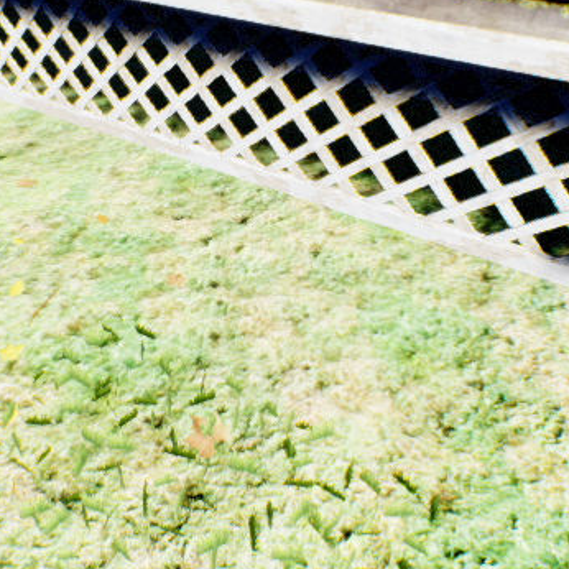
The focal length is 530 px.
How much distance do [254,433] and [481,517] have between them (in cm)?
74

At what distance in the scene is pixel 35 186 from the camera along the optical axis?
287cm

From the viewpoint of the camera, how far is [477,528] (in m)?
1.85

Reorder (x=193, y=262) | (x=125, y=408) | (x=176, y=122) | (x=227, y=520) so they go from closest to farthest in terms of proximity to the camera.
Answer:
1. (x=227, y=520)
2. (x=125, y=408)
3. (x=193, y=262)
4. (x=176, y=122)

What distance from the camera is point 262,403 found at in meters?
2.05

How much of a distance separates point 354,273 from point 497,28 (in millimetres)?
1191

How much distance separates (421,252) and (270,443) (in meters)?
1.39

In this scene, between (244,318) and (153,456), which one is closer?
(153,456)

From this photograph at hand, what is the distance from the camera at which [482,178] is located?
105 inches

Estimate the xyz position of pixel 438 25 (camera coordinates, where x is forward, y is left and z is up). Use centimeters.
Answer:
(219, -61, 106)

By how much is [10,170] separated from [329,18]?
2062 millimetres

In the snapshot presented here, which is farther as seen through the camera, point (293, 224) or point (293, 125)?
point (293, 125)

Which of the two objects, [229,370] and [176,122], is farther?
[176,122]

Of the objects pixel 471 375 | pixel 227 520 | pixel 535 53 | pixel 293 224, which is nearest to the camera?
pixel 227 520

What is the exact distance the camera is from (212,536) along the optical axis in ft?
5.32

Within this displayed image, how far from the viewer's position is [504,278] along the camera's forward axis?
9.14ft

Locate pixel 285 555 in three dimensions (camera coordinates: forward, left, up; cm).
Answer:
(166, 1, -78)

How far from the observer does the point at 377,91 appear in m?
2.58

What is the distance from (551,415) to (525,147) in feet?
3.69

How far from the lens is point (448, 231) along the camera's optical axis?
2.86 metres

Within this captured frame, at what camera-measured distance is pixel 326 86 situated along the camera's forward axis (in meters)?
2.64

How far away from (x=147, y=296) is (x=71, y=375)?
52 centimetres

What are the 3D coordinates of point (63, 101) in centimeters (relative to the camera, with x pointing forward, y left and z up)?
(344, 158, 131)
